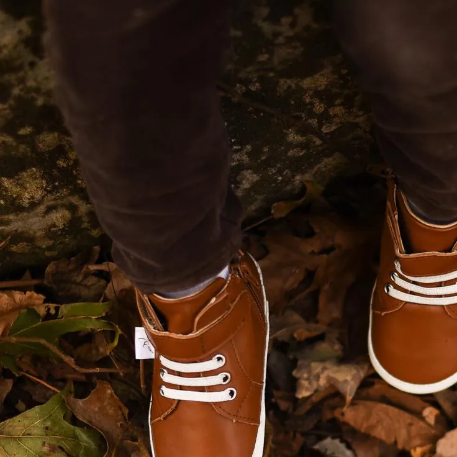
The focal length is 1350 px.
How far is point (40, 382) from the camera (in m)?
0.77
